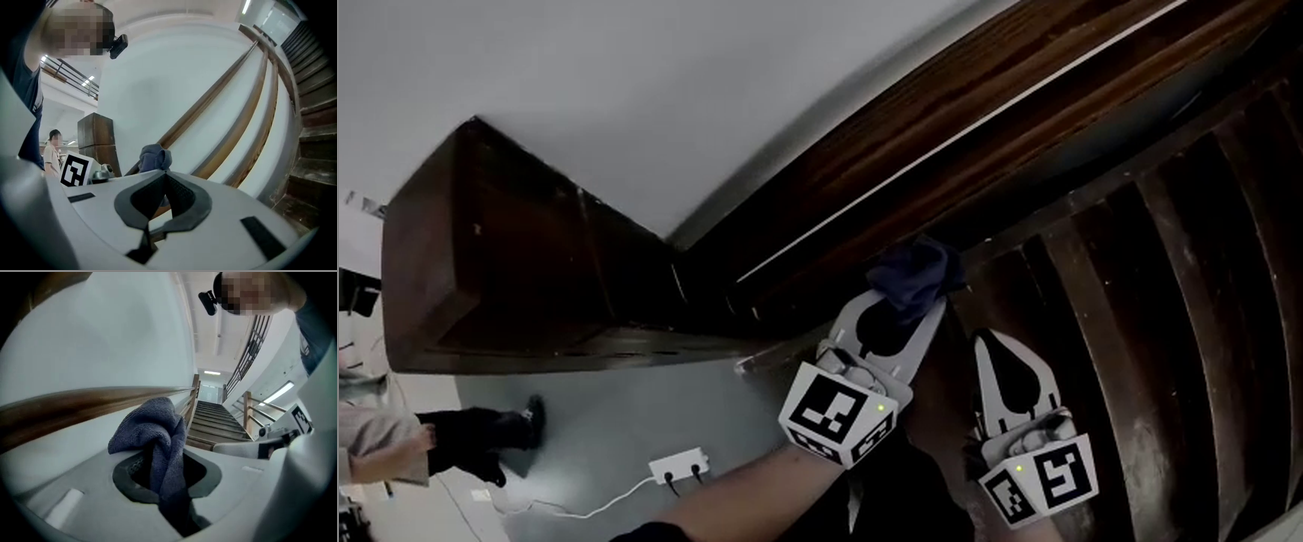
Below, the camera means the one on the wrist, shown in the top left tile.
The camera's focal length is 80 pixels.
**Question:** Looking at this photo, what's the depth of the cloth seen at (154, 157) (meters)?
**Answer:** 0.151 meters

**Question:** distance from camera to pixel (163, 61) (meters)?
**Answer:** 0.423 meters

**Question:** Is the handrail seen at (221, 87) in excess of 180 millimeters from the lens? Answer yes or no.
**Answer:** Yes

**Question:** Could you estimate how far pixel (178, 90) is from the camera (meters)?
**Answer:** 0.390 meters

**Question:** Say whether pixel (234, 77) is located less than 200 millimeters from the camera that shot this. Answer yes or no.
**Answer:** No

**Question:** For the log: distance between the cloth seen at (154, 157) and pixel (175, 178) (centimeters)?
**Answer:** 7.6 centimeters

